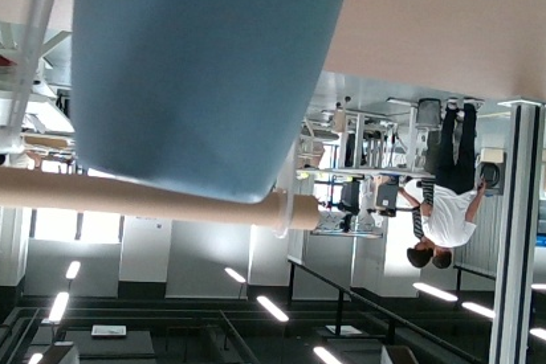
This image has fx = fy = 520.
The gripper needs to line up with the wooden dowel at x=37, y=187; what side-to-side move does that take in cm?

Left by 6 cm.

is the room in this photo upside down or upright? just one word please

upside-down

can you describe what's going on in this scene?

a big smooth blue-grey object fills much of the view up close, with a long tan cylinder near it. behind them is a large indoor workspace with cluttered desks, railings and strip lights, and people are standing in the background.

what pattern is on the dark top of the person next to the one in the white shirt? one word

stripes

